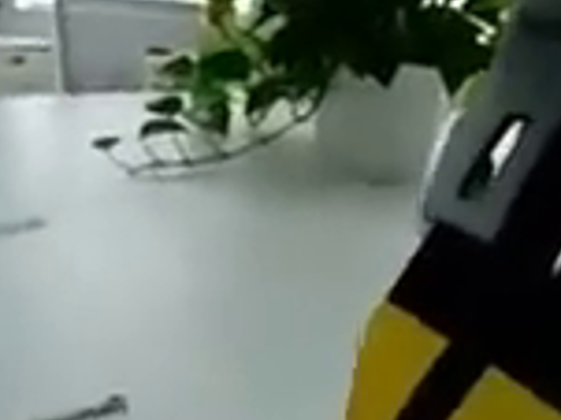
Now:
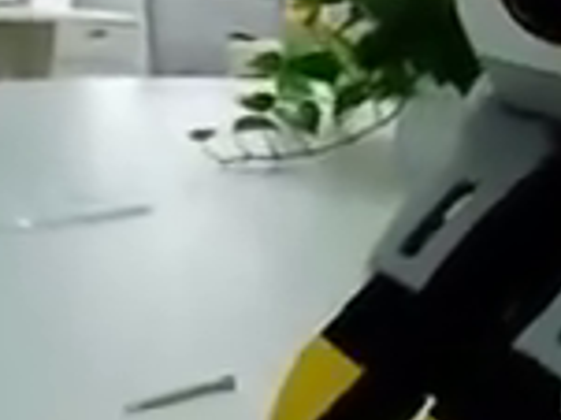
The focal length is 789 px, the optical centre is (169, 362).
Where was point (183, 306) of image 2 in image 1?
[77, 320]
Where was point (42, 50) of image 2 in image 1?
out of view
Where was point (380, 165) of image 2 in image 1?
[300, 162]
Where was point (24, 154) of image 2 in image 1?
out of view
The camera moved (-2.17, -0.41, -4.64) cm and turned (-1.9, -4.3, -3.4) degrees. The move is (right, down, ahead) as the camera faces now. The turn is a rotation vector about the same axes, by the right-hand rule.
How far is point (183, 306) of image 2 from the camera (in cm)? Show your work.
Match in image 1: (77, 320)
Lens distortion: small
Corrected for the turn = (77, 320) rotated by (1.9, 4.3, 3.4) degrees = (140, 290)
Shift in x = 140 - 183 = -43 px
Pixels from centre = 140 - 169 = -29 px
Depth = (focal length * move right - pixels from centre * move ahead) / shift = (789 * (-2.17) - (-29) * (-4.64)) / (-43) = (-1712.13 - 134.56) / (-43) = -1846.69 / (-43) = 42.9 cm
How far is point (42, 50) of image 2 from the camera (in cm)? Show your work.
Match in image 1: out of view, so can't triangulate
Depth by eye ~ 329.0 cm
